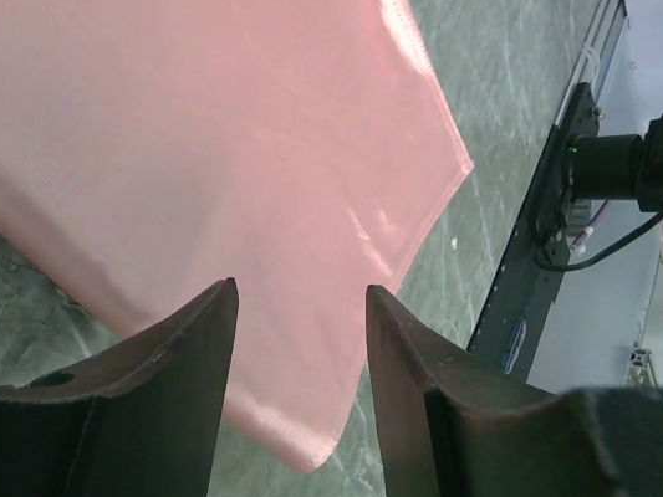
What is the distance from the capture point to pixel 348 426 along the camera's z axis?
0.285 metres

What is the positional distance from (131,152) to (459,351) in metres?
0.140

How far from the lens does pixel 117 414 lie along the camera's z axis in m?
0.064

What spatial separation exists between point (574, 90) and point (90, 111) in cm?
50.3

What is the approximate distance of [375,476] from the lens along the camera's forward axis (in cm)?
30.5

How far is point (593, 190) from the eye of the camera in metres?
0.468

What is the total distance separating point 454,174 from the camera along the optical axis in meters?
0.333

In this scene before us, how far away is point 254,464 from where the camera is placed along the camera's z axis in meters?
0.233

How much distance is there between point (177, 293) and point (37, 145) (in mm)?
74

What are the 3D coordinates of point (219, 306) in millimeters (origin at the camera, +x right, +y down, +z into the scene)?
(-29, 15, 125)

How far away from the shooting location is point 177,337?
9.7cm

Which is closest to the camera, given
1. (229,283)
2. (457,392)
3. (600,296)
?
(457,392)

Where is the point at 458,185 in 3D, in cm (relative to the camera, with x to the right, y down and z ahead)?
(8.7, -4.3, 33.4)

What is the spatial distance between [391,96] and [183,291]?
0.551ft

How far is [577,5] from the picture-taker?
51.4cm

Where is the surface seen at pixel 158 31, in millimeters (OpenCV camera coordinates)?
(-66, -83, 181)

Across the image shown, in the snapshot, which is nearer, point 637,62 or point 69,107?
point 69,107

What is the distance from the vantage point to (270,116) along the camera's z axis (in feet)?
0.733

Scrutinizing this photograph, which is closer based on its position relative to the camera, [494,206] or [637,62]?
[494,206]

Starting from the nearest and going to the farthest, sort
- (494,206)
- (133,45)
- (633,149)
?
(133,45) < (494,206) < (633,149)

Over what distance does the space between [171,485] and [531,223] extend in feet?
1.375

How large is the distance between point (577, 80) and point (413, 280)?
1.158 feet

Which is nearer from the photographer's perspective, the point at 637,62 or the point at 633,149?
the point at 633,149
